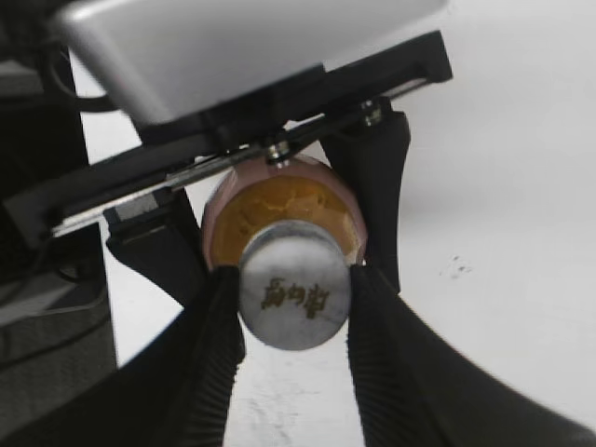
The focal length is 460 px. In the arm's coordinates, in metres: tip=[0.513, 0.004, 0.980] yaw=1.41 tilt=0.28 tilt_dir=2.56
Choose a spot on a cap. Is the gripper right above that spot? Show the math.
Cap: pixel (295, 296)
Spot straight below the gripper: (295, 302)
Offset right in the image: about -0.001 m
Offset up in the image: about 0.006 m
Image right, in the arm's axes = (cos(yaw), sin(yaw)) = (cos(1.41), sin(1.41)) = (0.160, 0.987)
Image up, in the arm's axes = (-sin(yaw), cos(yaw)) = (-0.987, 0.160)
Move = offset right * image right + offset up * image up = -0.001 * (0.160, 0.987) + 0.006 * (-0.987, 0.160) = (-0.006, 0.000) m
Target = tip + move = (0.513, 0.004) + (-0.006, 0.000) = (0.507, 0.004) m
Length of the move = sqrt((-0.006)^2 + 0.000^2) = 0.006 m
Lined up (within 0.02 m)? 0.006 < 0.02, so yes
